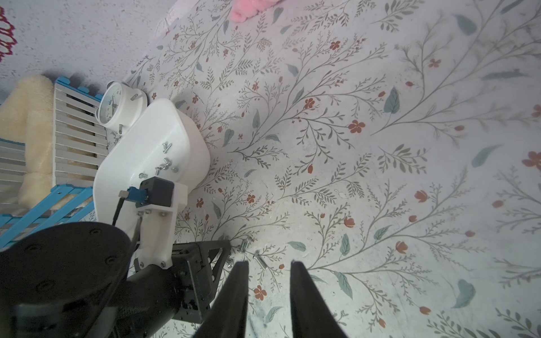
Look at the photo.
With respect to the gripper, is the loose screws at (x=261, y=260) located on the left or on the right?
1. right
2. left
2.
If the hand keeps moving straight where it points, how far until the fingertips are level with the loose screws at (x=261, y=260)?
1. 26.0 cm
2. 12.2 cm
2.
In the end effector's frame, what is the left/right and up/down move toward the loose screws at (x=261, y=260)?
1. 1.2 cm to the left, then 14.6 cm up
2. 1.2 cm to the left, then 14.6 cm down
2.
